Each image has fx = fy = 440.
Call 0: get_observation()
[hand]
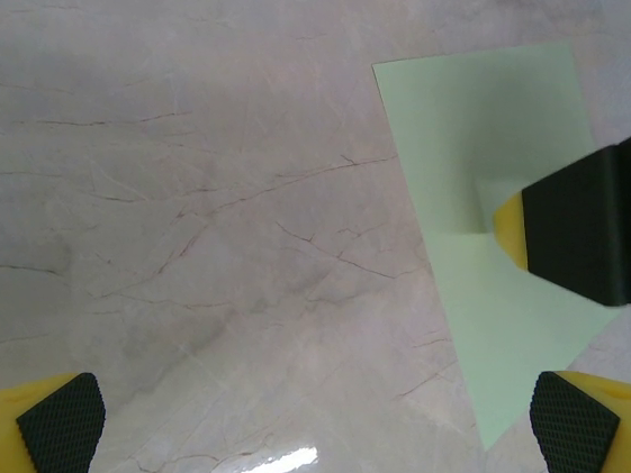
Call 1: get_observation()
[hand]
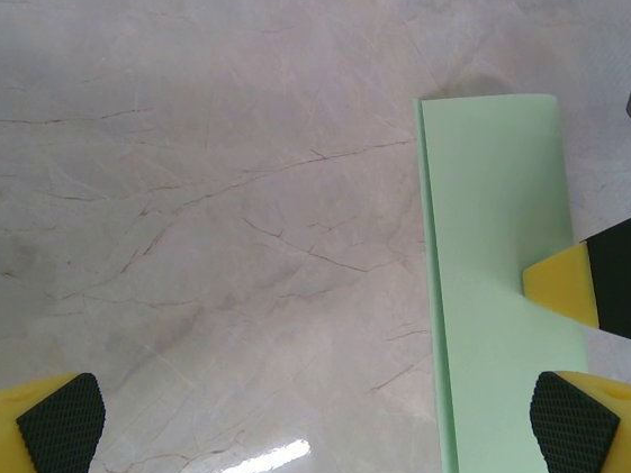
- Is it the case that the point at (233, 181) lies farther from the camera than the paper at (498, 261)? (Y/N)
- N
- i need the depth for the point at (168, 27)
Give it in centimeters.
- roughly 14.7 cm
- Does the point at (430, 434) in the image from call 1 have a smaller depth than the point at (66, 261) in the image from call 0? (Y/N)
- N
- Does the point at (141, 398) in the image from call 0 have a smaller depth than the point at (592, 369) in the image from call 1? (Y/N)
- Y
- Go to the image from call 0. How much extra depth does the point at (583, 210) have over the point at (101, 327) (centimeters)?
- roughly 4.3 cm
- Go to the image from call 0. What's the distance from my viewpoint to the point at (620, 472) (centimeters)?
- roughly 6.9 cm
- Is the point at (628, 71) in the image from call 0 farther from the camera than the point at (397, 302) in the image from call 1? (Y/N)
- Y
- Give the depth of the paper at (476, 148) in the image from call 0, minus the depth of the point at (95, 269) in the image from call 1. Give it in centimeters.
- 10.1 cm
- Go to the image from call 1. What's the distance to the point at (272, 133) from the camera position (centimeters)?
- roughly 16.8 cm
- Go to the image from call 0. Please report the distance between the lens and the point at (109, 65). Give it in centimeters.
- roughly 13.2 cm
